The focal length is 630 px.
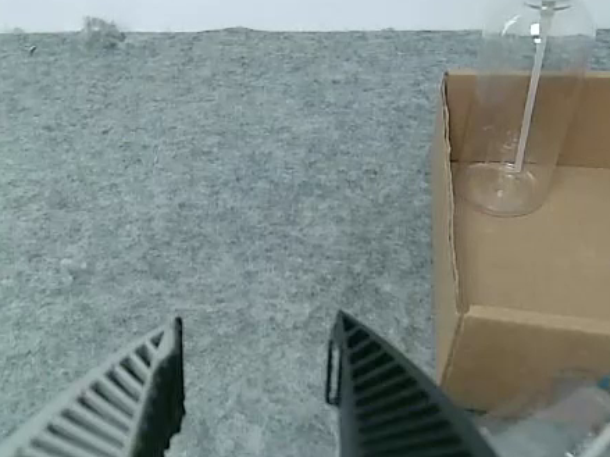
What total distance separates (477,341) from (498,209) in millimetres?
88

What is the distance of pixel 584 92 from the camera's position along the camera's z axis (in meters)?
0.285

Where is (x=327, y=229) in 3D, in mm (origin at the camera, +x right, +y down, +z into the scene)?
(9, 1, 259)

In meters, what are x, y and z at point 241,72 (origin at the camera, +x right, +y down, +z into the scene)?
(-0.034, -0.082, 0.328)

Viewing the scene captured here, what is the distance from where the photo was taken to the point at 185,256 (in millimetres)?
253

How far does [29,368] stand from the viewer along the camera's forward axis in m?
0.222

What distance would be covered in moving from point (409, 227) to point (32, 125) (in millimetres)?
194

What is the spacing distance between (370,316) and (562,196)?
9.9 centimetres

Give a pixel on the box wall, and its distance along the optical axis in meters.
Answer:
[545,336], 0.182 meters

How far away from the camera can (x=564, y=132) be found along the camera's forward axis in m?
0.253

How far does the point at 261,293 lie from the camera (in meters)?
0.239

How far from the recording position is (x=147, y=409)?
97mm

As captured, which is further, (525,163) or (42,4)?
(42,4)

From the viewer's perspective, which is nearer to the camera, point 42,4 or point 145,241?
point 145,241

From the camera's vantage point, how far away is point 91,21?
37.2 cm

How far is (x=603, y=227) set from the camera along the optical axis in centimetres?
25.7

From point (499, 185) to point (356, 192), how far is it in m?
0.058

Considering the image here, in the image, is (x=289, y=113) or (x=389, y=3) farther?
(x=389, y=3)
